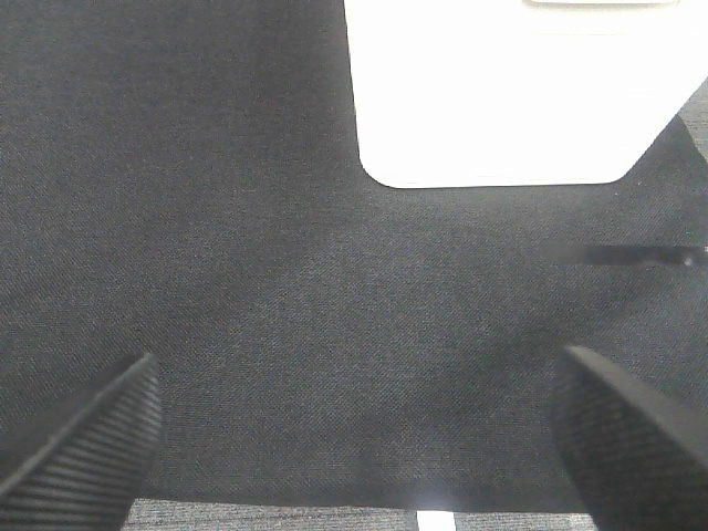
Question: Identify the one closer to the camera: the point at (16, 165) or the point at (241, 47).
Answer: the point at (16, 165)

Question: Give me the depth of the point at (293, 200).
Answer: approximately 41.9 centimeters

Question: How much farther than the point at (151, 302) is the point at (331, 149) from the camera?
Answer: approximately 8.2 centimeters

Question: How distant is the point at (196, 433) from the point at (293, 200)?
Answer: approximately 17.8 centimeters

